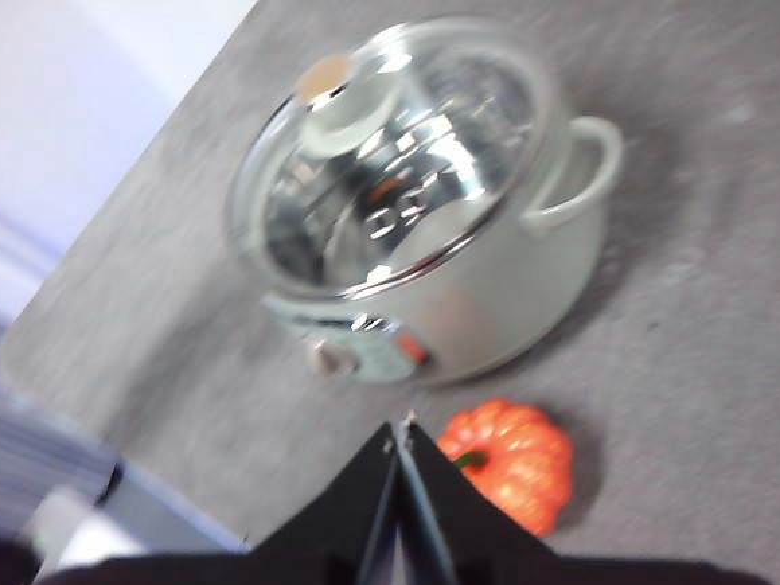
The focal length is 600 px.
Q1. How far is the orange pumpkin beyond where the jaws currently end, along the gripper axis?
A1. 176 mm

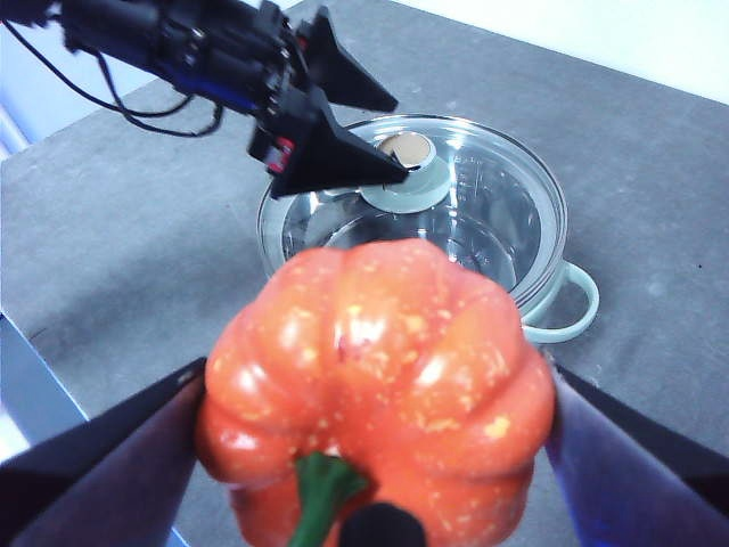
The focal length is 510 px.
Q2. How far is the lid at (476, 194) beyond where the jaws currently end, along the gripper axis?
A2. 355 mm

